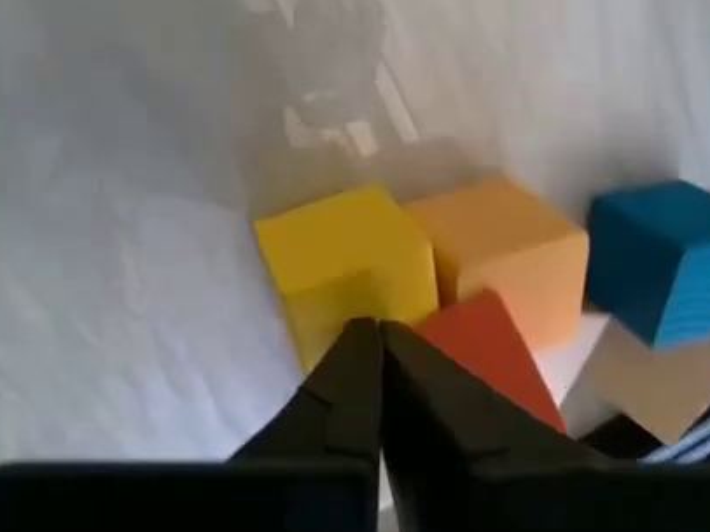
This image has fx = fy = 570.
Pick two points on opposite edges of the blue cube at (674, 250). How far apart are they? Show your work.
Real span ~ 4.3 cm
Edges: (636, 334), (703, 189)
Span in pixels = sqrt((703 - 636)**2 + (334 - 189)**2) = 160 px
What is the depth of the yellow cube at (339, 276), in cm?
11.5
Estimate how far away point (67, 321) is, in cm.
13.7
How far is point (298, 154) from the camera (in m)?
0.134
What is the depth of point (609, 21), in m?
0.139
